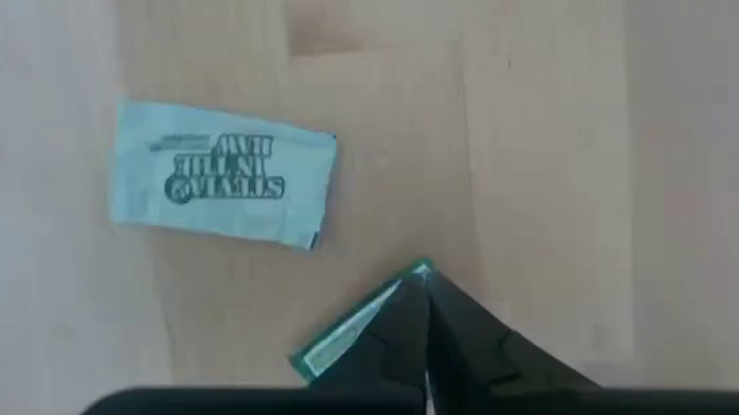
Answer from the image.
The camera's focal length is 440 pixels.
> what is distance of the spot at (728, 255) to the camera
128 millimeters.
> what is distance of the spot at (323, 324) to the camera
129 millimeters.
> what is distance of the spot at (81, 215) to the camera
126 millimeters.
